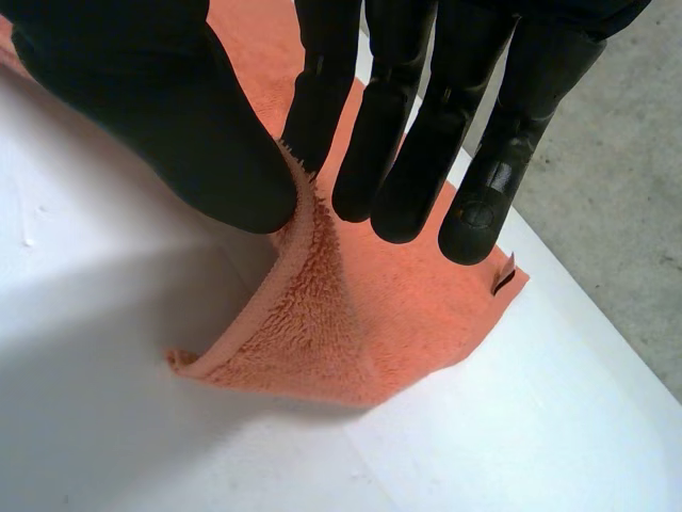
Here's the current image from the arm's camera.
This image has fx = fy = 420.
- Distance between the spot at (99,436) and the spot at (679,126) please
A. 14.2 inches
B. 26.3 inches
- B
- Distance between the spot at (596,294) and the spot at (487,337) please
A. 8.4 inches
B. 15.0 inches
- B
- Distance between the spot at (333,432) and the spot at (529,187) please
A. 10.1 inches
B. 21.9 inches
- B
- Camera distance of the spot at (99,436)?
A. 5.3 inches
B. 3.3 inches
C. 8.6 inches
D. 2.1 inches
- A
